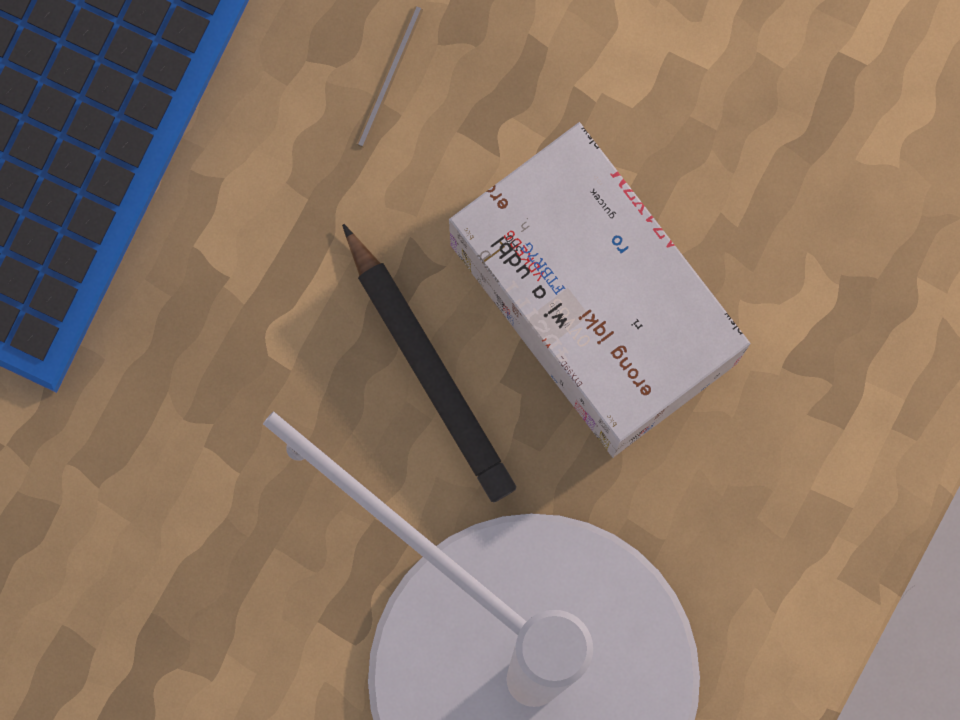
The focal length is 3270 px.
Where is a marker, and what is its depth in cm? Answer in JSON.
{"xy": [431, 371], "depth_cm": 143.6}
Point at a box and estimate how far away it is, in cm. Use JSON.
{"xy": [596, 289], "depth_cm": 137.8}
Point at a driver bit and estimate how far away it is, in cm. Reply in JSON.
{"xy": [389, 76], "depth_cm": 146.1}
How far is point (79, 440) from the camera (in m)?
1.445
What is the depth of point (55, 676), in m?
1.433
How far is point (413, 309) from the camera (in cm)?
145.2
